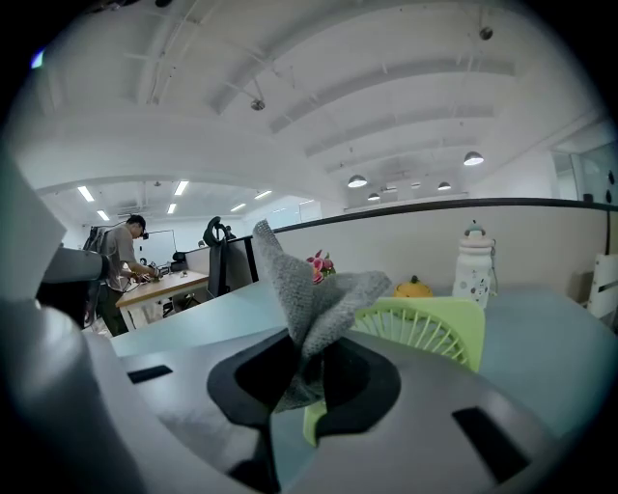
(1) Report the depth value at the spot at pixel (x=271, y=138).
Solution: 2.94 m
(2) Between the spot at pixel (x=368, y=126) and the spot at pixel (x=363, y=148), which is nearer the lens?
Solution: the spot at pixel (x=368, y=126)
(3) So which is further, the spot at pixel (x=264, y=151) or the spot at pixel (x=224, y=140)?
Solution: the spot at pixel (x=264, y=151)
